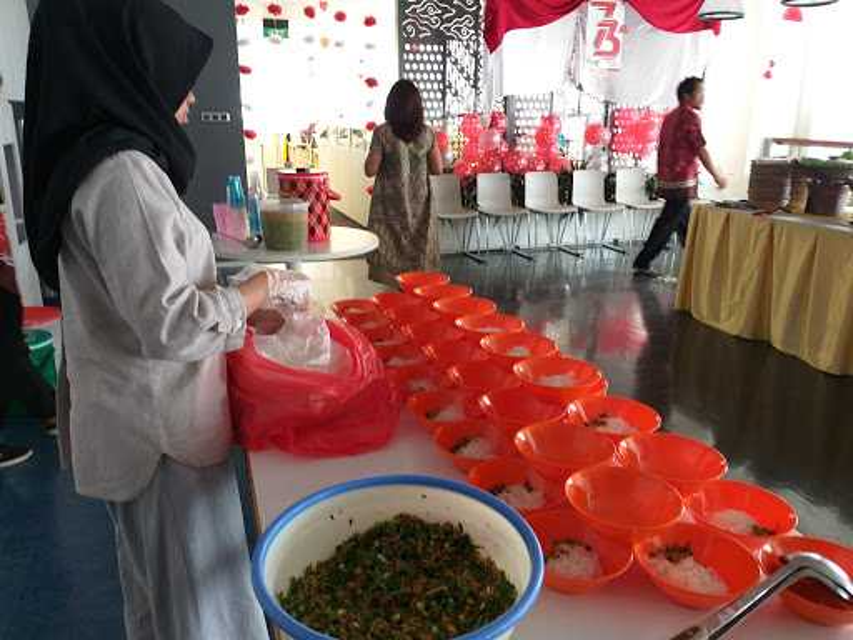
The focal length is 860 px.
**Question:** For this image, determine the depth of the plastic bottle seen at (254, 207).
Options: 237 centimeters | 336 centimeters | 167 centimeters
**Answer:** 336 centimeters

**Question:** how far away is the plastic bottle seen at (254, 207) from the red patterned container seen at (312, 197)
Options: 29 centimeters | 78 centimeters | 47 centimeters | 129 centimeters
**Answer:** 29 centimeters

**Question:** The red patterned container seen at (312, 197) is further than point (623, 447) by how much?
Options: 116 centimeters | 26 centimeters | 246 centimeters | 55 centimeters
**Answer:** 116 centimeters

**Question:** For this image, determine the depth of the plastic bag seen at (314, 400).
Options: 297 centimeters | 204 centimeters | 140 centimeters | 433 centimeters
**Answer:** 204 centimeters

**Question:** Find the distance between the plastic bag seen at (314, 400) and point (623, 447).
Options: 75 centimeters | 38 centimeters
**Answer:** 75 centimeters

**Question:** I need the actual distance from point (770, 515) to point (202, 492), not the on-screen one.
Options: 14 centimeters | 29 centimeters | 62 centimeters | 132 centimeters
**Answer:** 132 centimeters

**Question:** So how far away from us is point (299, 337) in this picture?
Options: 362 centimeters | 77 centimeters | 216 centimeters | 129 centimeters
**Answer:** 216 centimeters

